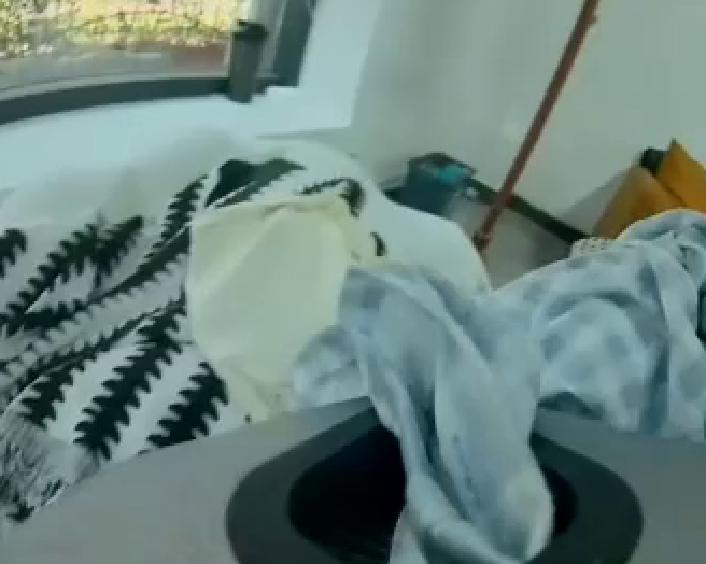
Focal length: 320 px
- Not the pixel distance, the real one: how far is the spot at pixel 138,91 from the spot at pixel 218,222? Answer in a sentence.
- The real-world distance between the spot at pixel 138,91 and the spot at pixel 218,222 is approximately 57 centimetres.
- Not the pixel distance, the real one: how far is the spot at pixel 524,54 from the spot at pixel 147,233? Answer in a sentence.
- The real-world distance between the spot at pixel 524,54 and the spot at pixel 147,233 is approximately 164 centimetres.
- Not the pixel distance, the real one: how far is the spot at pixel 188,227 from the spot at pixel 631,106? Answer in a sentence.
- The real-world distance between the spot at pixel 188,227 and the spot at pixel 631,106 is approximately 166 centimetres.
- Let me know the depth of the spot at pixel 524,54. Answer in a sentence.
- From where the picture was taken, the spot at pixel 524,54 is about 116 centimetres away.
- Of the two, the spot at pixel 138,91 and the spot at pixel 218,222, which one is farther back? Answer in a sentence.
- Out of the spot at pixel 138,91 and the spot at pixel 218,222, the one further from the camera is the spot at pixel 138,91.
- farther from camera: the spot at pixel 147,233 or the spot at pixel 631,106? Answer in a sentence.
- Comparing the spot at pixel 147,233 with the spot at pixel 631,106, the object at greater depth is the spot at pixel 631,106.
